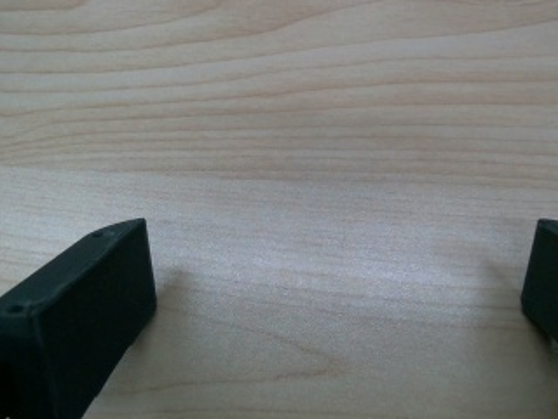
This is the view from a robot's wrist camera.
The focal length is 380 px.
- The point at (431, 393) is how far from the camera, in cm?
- About 8.5 cm from the camera.
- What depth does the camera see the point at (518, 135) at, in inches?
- About 4.5 in.
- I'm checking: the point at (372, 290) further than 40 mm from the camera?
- yes
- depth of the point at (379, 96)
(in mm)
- Depth: 125 mm.
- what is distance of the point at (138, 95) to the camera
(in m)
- Its depth is about 0.132 m.
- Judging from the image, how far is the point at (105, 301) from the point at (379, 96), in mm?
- It's about 101 mm.
